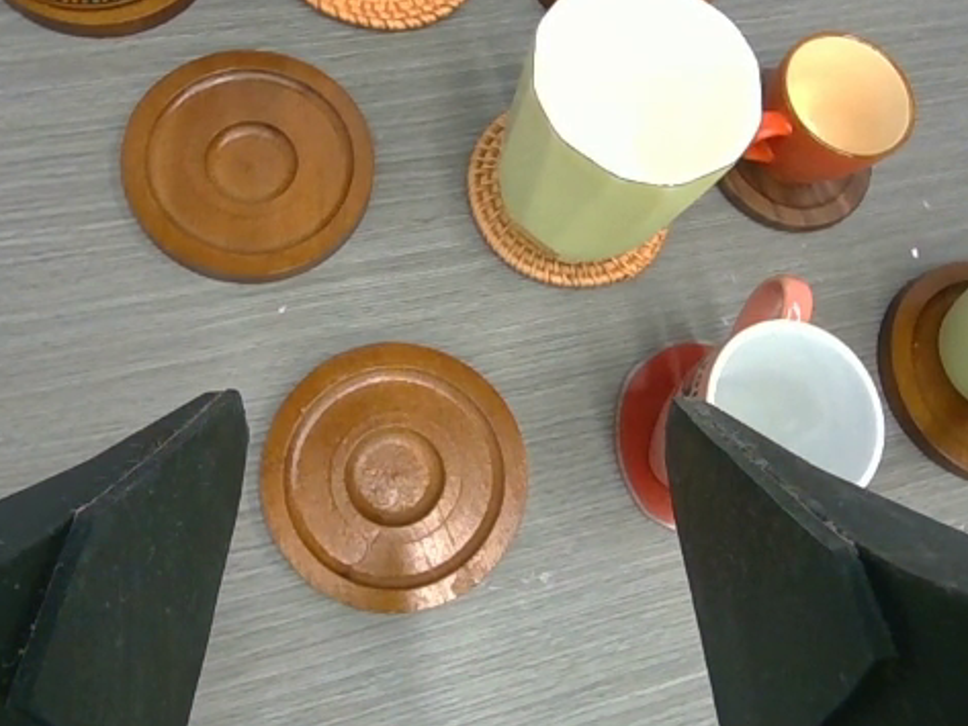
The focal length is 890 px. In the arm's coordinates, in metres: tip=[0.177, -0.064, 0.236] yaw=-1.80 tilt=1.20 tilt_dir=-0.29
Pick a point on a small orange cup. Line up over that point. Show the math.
Small orange cup: at (840, 123)
Going straight down, the gripper lands at: (370, 518)
Error right in the image ≈ 0.195 m
Error up in the image ≈ 0.166 m
Image right, in the arm's axes = (cos(yaw), sin(yaw)) = (cos(-1.80), sin(-1.80)) = (-0.227, -0.974)
Image up, in the arm's axes = (-sin(yaw), cos(yaw)) = (0.974, -0.227)
Move = error right × image right + error up × image up = 0.195 × (-0.227, -0.974) + 0.166 × (0.974, -0.227) = (0.117, -0.228) m
New position = tip + move = (0.177, -0.064) + (0.117, -0.228) = (0.294, -0.292) m
Length of the move = √(0.117² + (-0.228)²) = 0.256 m
Lined up before moving (within 0.02 m)? 0.256 ≥ 0.02, so no
